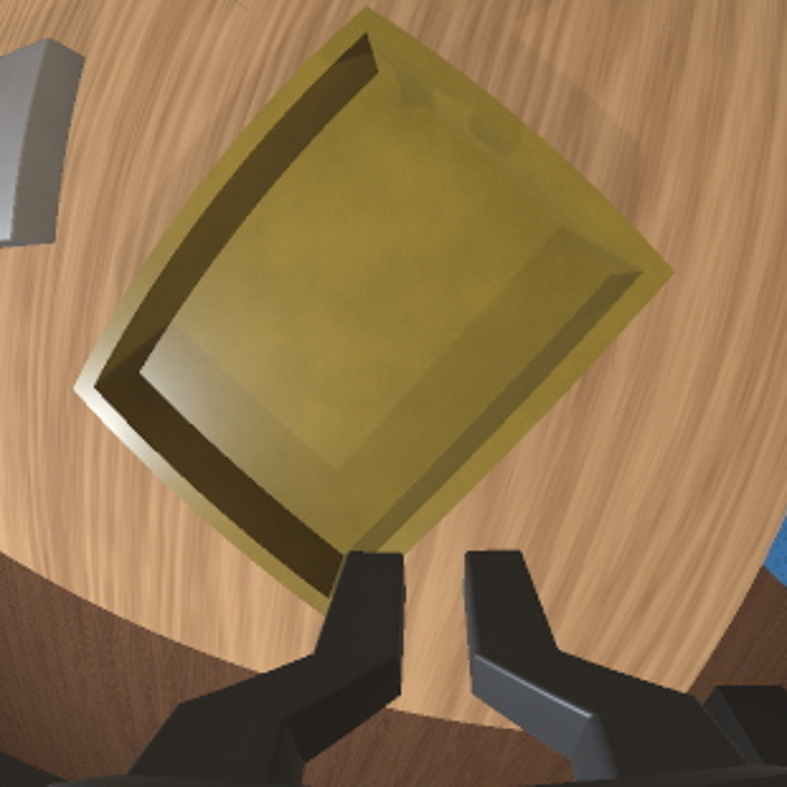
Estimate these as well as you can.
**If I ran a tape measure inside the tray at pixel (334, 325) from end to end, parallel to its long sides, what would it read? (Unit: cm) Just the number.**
13.5

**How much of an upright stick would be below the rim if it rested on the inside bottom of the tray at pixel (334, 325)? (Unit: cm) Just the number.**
2.8

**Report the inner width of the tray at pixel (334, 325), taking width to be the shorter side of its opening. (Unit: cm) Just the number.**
10.2

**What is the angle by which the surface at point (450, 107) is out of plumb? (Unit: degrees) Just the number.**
2

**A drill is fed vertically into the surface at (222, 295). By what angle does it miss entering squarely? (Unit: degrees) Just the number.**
0

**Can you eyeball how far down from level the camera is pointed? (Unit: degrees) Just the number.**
77

